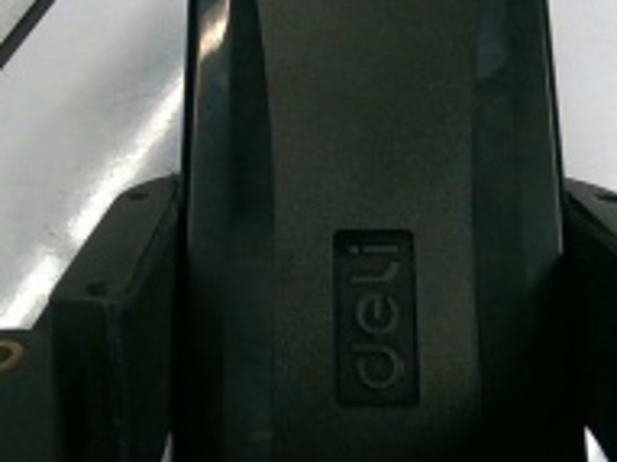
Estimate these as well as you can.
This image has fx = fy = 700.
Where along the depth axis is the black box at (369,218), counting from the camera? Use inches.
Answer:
around 3.1 in
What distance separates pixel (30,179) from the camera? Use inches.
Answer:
around 5.2 in
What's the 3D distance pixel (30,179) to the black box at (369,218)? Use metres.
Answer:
around 0.079 m
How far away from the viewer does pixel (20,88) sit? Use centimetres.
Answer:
around 13.5 cm
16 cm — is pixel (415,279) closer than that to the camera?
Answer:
yes
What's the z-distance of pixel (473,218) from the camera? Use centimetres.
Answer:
around 7.9 cm
